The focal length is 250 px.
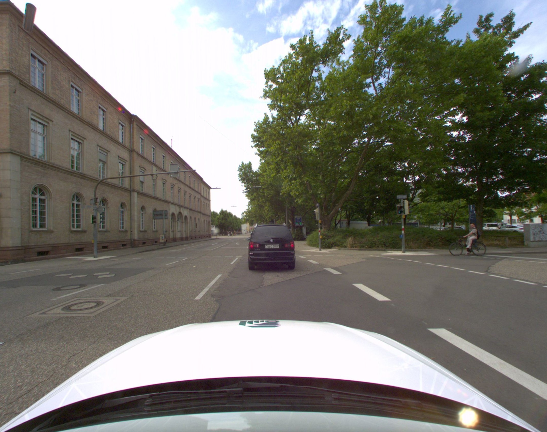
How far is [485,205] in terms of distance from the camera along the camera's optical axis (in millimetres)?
20720

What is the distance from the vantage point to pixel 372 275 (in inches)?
307

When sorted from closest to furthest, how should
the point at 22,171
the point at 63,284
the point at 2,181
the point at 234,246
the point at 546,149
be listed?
1. the point at 63,284
2. the point at 2,181
3. the point at 22,171
4. the point at 546,149
5. the point at 234,246

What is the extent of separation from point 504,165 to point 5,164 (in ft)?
101

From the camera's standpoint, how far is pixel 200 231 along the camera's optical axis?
53.7 meters

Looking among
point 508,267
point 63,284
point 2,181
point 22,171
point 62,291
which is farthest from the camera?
point 22,171

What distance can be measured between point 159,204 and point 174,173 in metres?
17.1

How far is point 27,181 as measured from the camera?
13257mm

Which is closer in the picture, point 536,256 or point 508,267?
point 508,267

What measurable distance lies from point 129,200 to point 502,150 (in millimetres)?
30845

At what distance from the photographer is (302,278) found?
7.43m

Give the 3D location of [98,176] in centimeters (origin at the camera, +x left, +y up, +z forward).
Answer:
(1474, 327, 1982)

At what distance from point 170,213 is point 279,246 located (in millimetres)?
30608

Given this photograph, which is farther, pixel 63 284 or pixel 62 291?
pixel 63 284

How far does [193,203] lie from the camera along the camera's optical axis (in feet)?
159

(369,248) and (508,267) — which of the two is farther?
(369,248)

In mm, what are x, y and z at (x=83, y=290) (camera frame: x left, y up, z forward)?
(4881, -1895, 5916)

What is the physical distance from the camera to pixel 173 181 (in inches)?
1449

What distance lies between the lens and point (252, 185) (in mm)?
39764

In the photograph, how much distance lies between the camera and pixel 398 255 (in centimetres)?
1414

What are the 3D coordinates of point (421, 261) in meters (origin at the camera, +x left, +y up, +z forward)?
(-6.33, -1.95, 11.10)

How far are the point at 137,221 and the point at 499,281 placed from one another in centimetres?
2742

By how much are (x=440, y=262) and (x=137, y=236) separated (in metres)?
25.7
